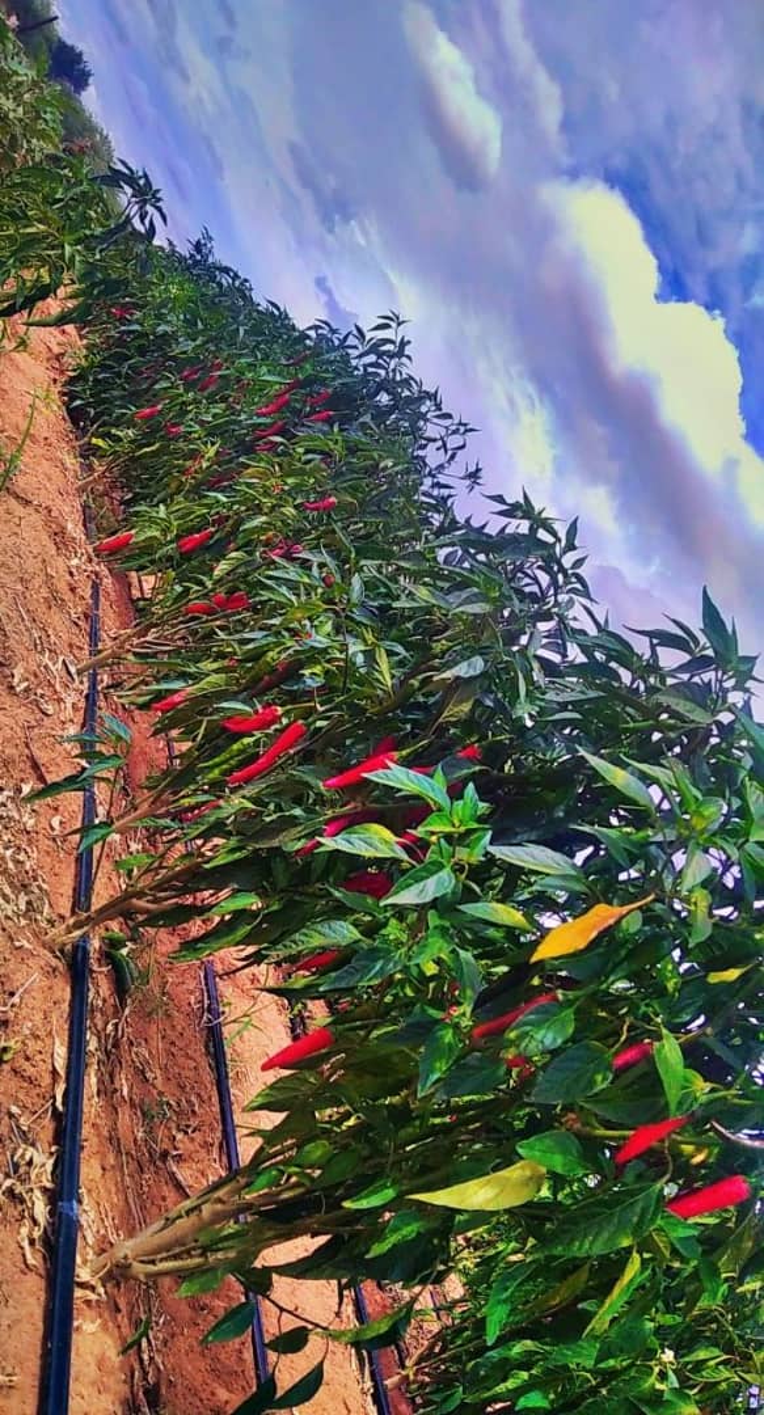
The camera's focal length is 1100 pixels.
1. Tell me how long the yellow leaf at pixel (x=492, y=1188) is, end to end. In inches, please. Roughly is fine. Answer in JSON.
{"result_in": 4}
